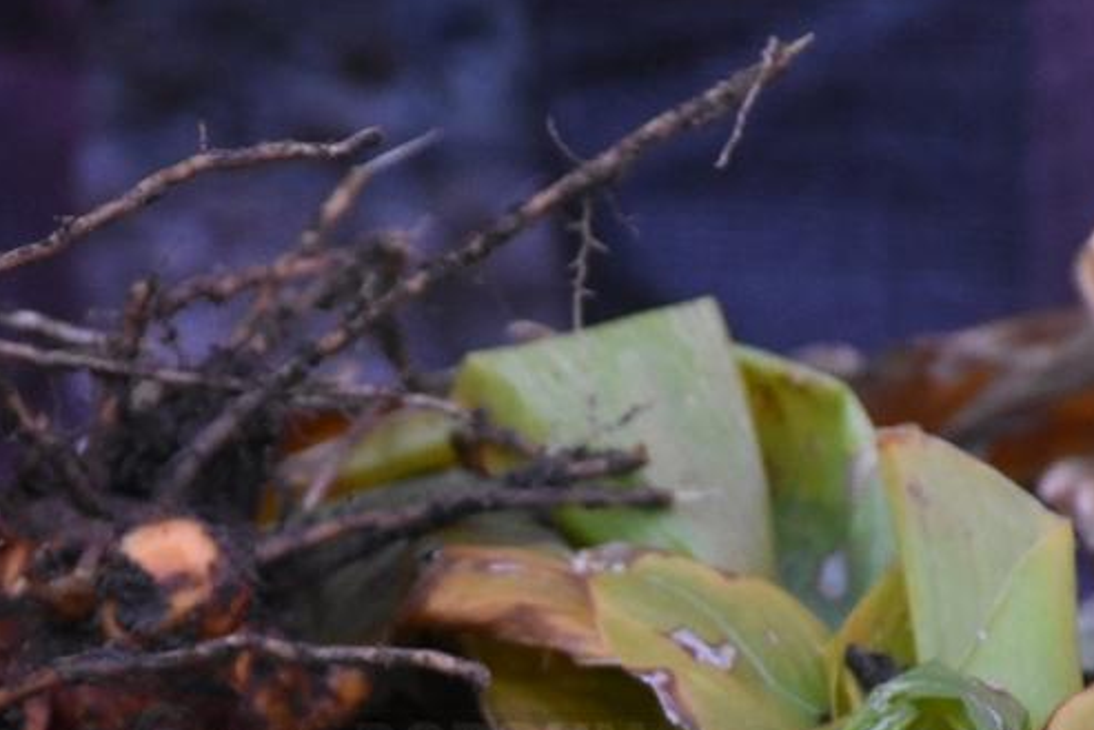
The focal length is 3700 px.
From the camera, how far is the yellow-green leaf at (633, 680)?

0.746 m

